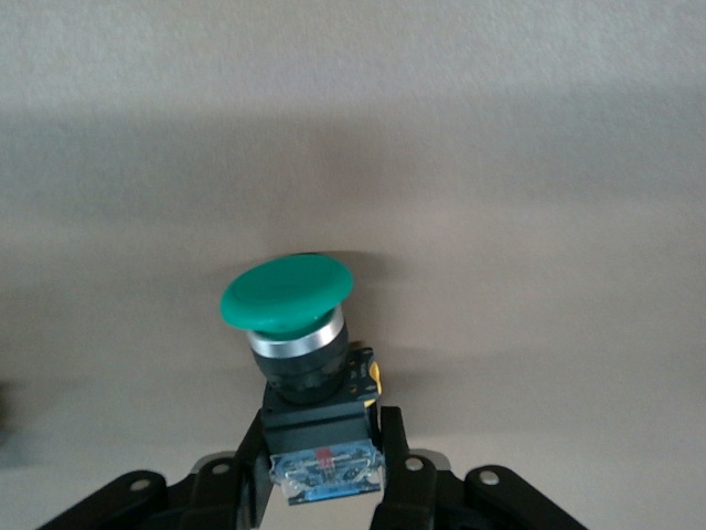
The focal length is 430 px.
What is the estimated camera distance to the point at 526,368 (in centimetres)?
15.9

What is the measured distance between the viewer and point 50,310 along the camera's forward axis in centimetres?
14.8

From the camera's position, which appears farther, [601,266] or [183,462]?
[183,462]

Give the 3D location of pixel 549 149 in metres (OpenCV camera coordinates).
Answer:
(0.058, -0.036, 0.128)

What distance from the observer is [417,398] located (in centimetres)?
16.4

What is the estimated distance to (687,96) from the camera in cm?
12.2

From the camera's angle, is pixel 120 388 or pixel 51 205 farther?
pixel 120 388

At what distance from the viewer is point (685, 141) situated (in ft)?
0.42

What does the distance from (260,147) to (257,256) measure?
3.5 centimetres

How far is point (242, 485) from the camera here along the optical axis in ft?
0.37

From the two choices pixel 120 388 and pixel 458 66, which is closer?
pixel 458 66

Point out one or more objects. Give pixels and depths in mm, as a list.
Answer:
- green button (289,298): 117 mm

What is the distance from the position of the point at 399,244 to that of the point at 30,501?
0.19m

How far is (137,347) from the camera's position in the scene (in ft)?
0.51

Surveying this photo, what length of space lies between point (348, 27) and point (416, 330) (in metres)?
0.10

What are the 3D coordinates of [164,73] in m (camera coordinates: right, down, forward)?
(-0.054, -0.055, 0.119)

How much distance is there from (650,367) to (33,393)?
23.3cm

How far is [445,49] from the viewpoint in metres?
0.12
